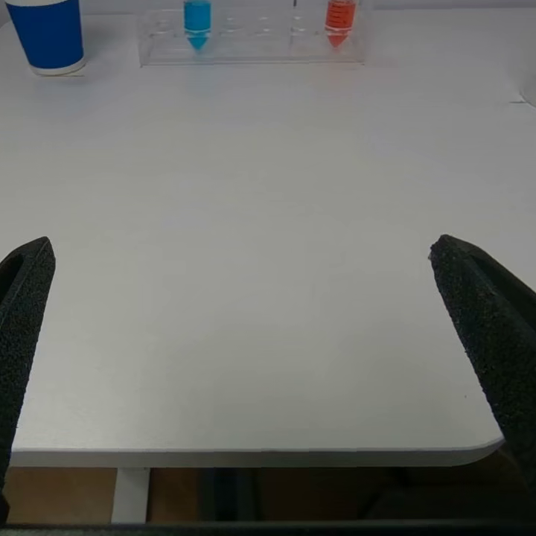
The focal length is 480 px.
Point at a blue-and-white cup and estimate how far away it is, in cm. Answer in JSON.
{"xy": [50, 47], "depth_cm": 48.7}
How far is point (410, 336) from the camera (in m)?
0.261
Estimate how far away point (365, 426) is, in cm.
22.5
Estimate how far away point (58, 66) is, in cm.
50.6
